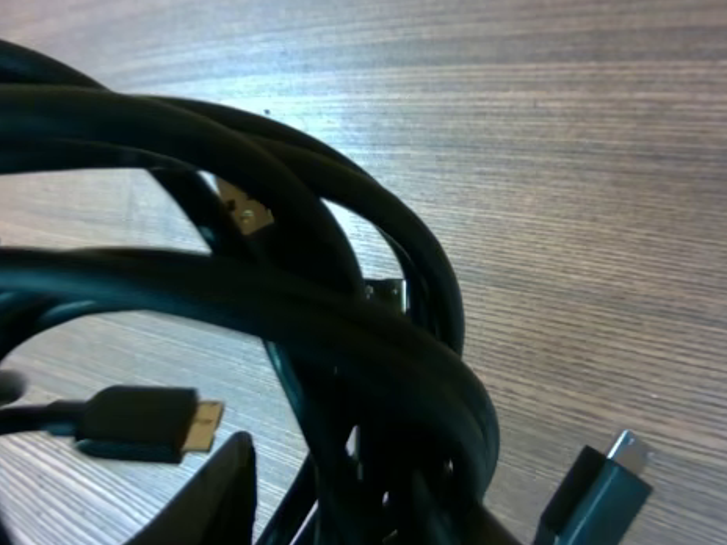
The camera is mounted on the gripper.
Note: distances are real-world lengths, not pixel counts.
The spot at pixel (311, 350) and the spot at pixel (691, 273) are 19 cm apart.
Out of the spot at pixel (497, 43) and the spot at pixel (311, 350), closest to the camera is the spot at pixel (311, 350).
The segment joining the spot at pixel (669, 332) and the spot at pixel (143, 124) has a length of 21 cm.
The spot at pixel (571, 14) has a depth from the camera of 22 cm.
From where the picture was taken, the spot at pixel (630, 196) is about 21 cm away.
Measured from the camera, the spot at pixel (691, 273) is 20 cm away.
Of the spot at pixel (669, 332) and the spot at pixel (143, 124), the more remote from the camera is the spot at pixel (669, 332).
